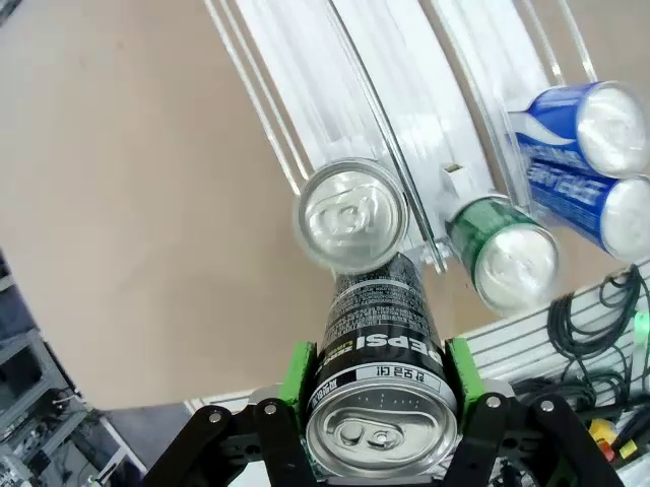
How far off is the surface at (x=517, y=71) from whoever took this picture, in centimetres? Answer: Around 25.1 cm.
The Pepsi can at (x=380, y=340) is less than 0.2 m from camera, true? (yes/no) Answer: yes
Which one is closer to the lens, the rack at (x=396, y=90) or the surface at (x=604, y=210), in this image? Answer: The surface at (x=604, y=210), it seems.
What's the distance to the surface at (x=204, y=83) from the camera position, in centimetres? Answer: Approximately 30.0 cm.
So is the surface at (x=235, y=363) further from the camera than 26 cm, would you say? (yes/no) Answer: yes
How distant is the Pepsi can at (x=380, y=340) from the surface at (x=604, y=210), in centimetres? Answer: Roughly 14.6 cm in a straight line.
